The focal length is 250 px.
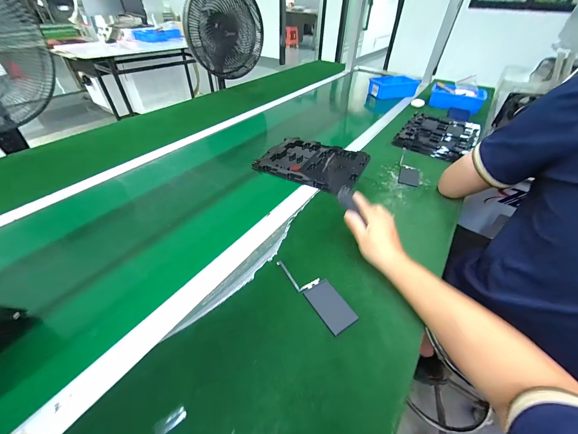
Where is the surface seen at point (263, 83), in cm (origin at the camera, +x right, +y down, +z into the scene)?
(-12.4, -65.1, 120.1)

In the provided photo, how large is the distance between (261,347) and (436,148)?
0.76 meters

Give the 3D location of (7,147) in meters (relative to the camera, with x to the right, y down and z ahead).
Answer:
(-0.941, -0.231, 0.820)

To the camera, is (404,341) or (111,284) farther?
(111,284)

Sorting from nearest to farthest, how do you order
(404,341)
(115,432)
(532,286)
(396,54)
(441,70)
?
(115,432)
(404,341)
(532,286)
(396,54)
(441,70)

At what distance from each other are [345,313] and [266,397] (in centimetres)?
15.3

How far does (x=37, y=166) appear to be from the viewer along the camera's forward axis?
803mm

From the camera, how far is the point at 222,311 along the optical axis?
371 millimetres

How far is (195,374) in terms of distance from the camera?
0.31 m

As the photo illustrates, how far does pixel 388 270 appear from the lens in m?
0.37

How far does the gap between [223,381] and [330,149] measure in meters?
0.64

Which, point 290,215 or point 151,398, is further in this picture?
point 290,215

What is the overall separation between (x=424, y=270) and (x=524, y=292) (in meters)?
0.20

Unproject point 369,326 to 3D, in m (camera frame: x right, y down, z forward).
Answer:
(0.118, 0.160, 0.358)

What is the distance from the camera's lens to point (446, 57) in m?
2.12

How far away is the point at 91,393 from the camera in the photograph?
0.964 ft

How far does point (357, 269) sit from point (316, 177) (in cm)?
28.7

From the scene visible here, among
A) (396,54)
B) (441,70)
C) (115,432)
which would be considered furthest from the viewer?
(441,70)

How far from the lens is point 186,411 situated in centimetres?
28.2

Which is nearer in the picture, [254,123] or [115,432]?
[115,432]

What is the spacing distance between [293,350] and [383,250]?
196 mm

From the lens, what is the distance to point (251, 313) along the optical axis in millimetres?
366

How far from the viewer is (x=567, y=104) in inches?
13.28
